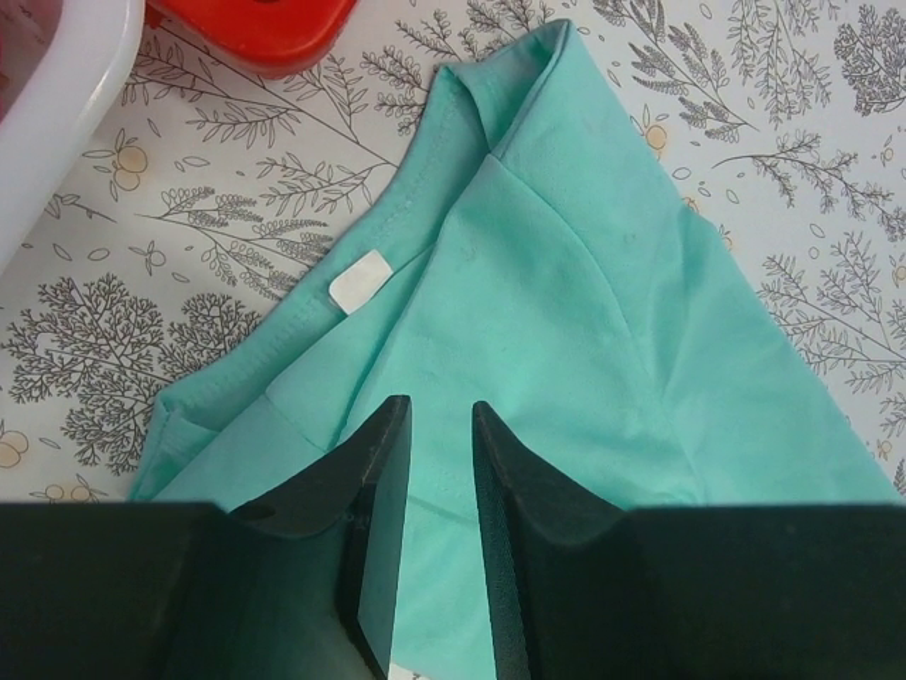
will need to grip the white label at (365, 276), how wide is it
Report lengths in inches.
Roughly 0.6 inches.
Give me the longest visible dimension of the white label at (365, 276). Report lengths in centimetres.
Around 2.5 centimetres, longest side.
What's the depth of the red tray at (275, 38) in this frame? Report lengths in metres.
About 0.137 metres from the camera.
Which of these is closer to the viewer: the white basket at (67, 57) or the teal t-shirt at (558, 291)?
The nearer one is the white basket.
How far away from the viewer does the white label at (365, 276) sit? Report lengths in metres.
Somewhere near 0.222 metres.
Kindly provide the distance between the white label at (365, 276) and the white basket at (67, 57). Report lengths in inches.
My estimate is 5.0 inches.
